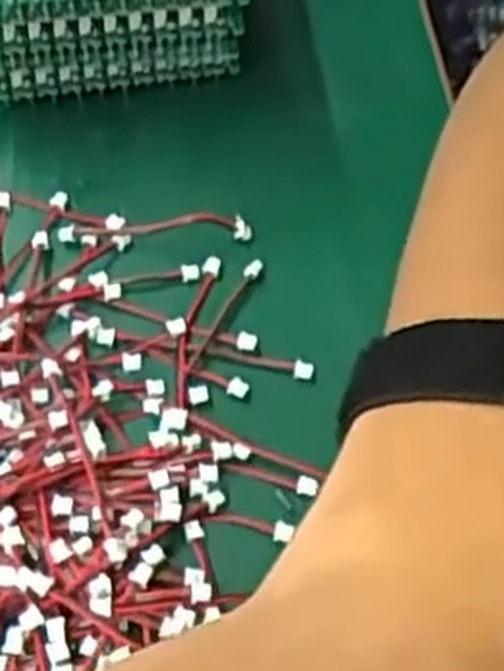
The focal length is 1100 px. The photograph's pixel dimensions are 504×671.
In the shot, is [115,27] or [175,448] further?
[115,27]

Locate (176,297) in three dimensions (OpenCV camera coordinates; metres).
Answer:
(-0.021, -0.011, 0.309)

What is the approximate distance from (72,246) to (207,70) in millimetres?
73

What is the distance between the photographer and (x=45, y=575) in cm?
24.8

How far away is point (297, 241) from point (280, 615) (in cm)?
15.4

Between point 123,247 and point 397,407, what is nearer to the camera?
point 397,407

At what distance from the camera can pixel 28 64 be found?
326 mm

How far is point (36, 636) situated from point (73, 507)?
32mm

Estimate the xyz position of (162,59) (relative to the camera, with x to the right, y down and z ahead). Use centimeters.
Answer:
(-2.8, -8.5, 33.4)

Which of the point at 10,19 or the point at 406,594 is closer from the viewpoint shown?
the point at 406,594

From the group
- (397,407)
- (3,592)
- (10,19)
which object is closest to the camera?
(397,407)

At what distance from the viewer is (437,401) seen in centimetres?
21.7

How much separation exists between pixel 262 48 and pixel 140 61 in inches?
1.64

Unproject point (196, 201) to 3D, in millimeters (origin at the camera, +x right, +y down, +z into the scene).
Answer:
(-17, -40, 328)

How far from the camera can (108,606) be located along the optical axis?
24.8 cm

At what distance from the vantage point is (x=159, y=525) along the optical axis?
10.43 inches

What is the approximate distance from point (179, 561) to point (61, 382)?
0.058 metres

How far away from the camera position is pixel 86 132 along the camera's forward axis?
34.1cm

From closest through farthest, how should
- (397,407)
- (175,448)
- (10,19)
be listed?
(397,407), (175,448), (10,19)

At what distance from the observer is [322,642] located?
0.574 ft

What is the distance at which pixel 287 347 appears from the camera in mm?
297

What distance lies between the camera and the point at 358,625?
6.99 inches

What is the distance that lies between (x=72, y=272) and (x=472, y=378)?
0.129m
